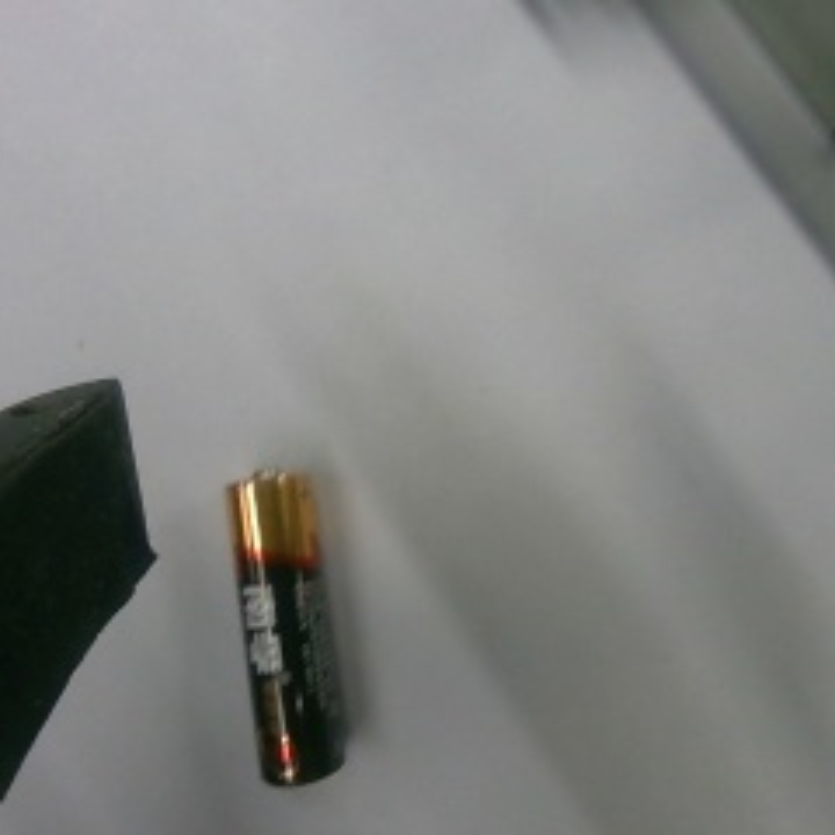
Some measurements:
Q: The battery, length end to end? No need to be exact. Answer in a sentence.
A: Physically, the battery is about 49 millimetres in length.
Q: What is the distance between the camera and the battery? No need to be exact. Answer in a sentence.
A: From where the picture was taken, the battery is about 119 millimetres away.
Q: The battery: how wide? No need to be exact. Answer in a sentence.
A: A gripper closing on the battery needs an opening of about 14 millimetres.
